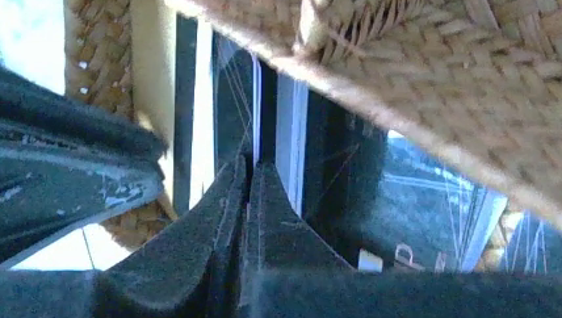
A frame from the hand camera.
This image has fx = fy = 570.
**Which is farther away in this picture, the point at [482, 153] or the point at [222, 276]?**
The point at [482, 153].

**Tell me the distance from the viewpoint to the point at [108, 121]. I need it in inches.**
7 inches.

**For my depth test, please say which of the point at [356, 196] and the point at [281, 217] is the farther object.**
The point at [356, 196].

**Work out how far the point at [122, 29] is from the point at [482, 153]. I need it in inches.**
5 inches.

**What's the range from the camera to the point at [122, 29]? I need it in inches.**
7 inches.

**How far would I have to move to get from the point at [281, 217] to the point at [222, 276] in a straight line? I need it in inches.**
1 inch.

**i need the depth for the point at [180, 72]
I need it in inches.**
7 inches.

